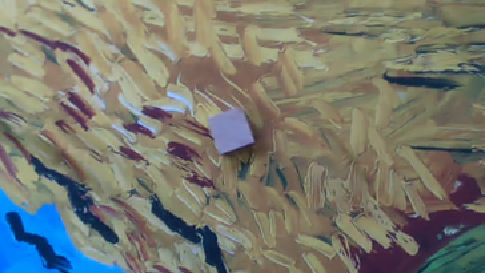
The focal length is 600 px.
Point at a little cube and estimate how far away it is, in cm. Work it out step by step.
Position in the image: (228, 123)
Opposite edges: (224, 112), (237, 149)
Size in pixels = sqrt((237 - 224)^2 + (149 - 112)^2) = 39 px
Actual size: about 3.2 cm
Distance from the camera = focal length * actual size / size in pixels = 600 * 3.2 / 39 = 49.2 cm
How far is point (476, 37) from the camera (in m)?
0.502
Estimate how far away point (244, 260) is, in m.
0.506
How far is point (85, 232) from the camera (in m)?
0.500
